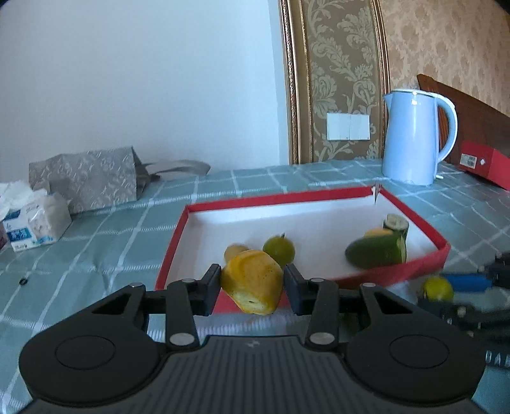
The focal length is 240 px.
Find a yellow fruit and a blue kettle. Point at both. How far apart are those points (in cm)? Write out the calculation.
Yellow fruit: pixel (252, 278), depth ≈ 12.9 cm
Blue kettle: pixel (411, 157), depth ≈ 47.2 cm
Difference in the image plane ≈ 41.8 cm
Depth difference = 47.2 - 12.9 = 34.3 cm
Total distance = √(difference in the image plane² + depth difference²) = √(41.8² + 34.3²) = 54.1 cm
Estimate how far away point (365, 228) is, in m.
0.32
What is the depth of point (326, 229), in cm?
32.3
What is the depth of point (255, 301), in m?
0.13
